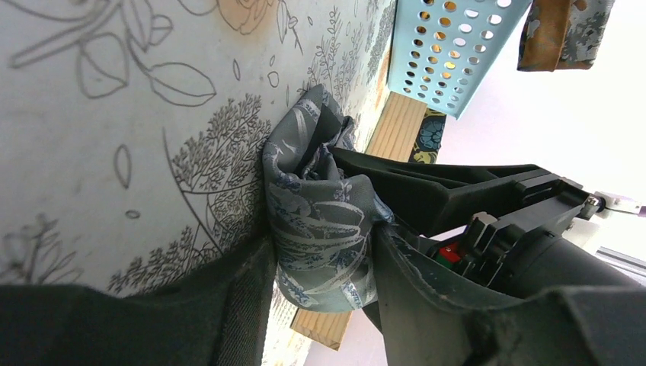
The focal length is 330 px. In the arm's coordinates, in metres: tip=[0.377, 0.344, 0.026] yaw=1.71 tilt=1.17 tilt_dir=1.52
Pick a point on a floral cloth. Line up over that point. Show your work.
Floral cloth: pixel (326, 207)
Going straight down, the gripper lands at: (278, 209)
Gap right in the picture ≈ -0.007 m (measured parallel to the ground, though from here the point appears right of the landing spot)
Gap up in the picture ≈ 0.036 m
Picture right, in the arm's axes = (cos(yaw), sin(yaw)) = (cos(1.71), sin(1.71)) = (-0.139, 0.990)
Picture up, in the arm's axes = (-sin(yaw), cos(yaw)) = (-0.990, -0.139)
Move = gap right × picture right + gap up × picture up = -0.007 × (-0.139, 0.990) + 0.036 × (-0.990, -0.139) = (-0.035, -0.012) m
New position = tip + move = (0.377, 0.344) + (-0.035, -0.012) = (0.342, 0.332) m
Distance to move = √((-0.035)² + (-0.012)²) = 0.037 m
Already lined up (within 0.02 m)? 0.037 ≥ 0.02, so no
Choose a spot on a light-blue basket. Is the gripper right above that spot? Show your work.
Light-blue basket: pixel (452, 33)
Going straight down, the gripper lands at: (278, 209)
Gap right in the picture ≈ 0.186 m
Gap up in the picture ≈ -0.018 m (measured parallel to the ground, though from here the point appears above the landing spot)
Picture right, in the arm's axes = (cos(yaw), sin(yaw)) = (cos(1.71), sin(1.71)) = (-0.139, 0.990)
Picture up, in the arm's axes = (-sin(yaw), cos(yaw)) = (-0.990, -0.139)
Move = gap right × picture right + gap up × picture up = 0.186 × (-0.139, 0.990) + (-0.018) × (-0.990, -0.139) = (-0.008, 0.187) m
New position = tip + move = (0.377, 0.344) + (-0.008, 0.187) = (0.369, 0.531) m
Distance to move = √((-0.008)² + 0.187²) = 0.187 m
Lined up (within 0.02 m)? 0.187 ≥ 0.02, so no
